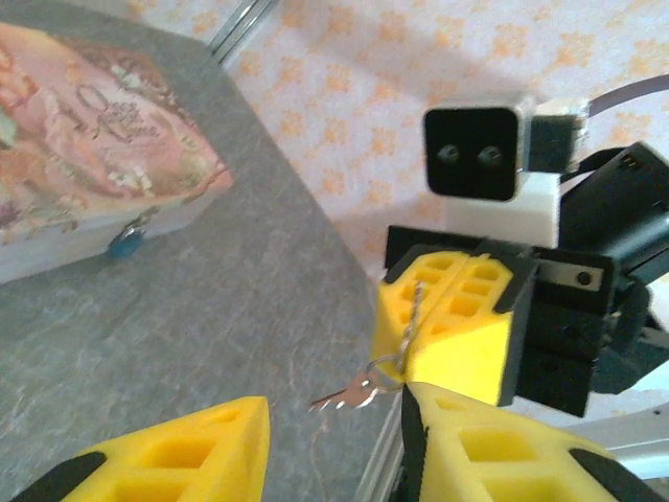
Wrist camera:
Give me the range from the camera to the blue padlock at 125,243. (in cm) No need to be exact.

35 centimetres

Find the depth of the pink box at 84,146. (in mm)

318 millimetres

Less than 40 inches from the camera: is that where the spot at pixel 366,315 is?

yep

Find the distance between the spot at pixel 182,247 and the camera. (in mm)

459 millimetres

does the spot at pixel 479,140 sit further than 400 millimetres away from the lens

nope

